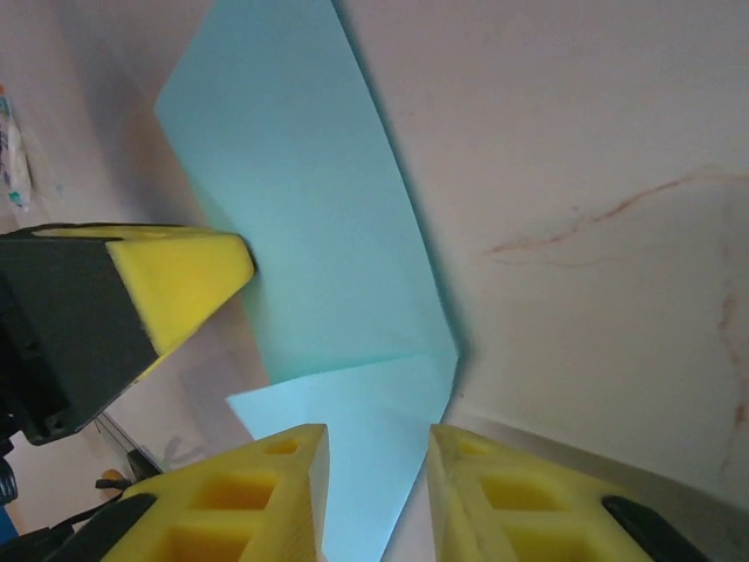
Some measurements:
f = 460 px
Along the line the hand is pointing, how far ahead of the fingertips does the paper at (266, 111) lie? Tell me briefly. Something like 2.4 in.
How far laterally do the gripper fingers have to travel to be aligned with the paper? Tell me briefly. 1.2 in to the left or so.
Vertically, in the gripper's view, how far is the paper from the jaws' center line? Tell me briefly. Shift 2.3 in up to line up.
